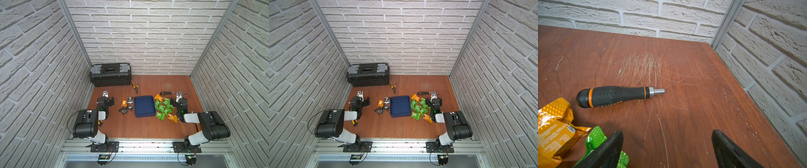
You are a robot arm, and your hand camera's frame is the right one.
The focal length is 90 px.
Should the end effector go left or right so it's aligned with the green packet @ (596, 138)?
left
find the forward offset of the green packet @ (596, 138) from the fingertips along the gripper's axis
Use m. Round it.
0.02
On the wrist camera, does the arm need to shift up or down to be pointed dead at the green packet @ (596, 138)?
down
